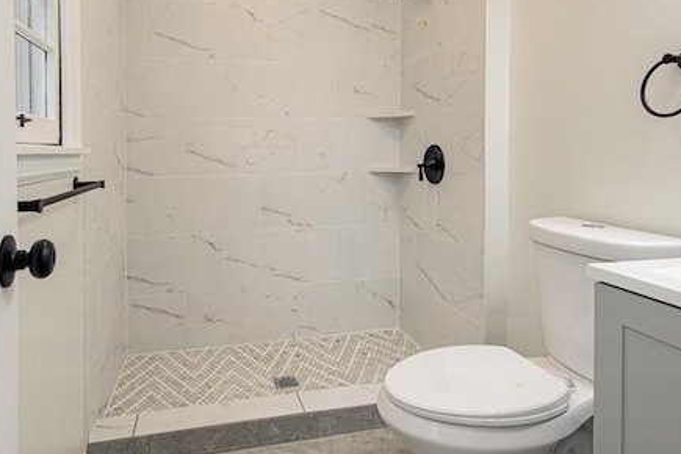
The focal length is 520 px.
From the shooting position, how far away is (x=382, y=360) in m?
2.57

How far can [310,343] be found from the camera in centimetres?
279

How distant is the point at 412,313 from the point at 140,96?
1767 mm

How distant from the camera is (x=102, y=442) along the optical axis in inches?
71.7

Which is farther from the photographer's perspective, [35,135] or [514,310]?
[514,310]

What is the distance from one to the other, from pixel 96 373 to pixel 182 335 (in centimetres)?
77

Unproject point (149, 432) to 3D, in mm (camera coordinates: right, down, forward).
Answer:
(-677, 722, 1886)

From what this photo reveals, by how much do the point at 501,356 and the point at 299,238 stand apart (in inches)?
57.3

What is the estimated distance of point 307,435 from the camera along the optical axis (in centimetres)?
203

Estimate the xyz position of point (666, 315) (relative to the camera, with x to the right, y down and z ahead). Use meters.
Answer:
(0.52, 0.14, 0.86)

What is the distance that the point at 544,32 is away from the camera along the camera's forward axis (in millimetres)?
1815

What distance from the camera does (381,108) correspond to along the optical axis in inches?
111

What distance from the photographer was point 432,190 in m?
2.48

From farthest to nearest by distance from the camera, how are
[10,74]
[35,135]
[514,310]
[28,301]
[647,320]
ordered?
[514,310] → [35,135] → [28,301] → [647,320] → [10,74]

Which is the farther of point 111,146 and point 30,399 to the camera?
point 111,146

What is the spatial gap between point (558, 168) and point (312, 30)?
4.94 feet

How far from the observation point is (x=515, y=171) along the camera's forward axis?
2.02 meters

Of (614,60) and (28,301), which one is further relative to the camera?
(614,60)

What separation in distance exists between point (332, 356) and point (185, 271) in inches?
33.6

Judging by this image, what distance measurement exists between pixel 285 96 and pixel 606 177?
5.38ft

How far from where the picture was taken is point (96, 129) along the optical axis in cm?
183

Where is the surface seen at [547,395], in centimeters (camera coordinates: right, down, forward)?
(50, 40, 131)

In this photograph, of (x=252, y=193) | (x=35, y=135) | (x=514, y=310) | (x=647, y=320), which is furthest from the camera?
(x=252, y=193)
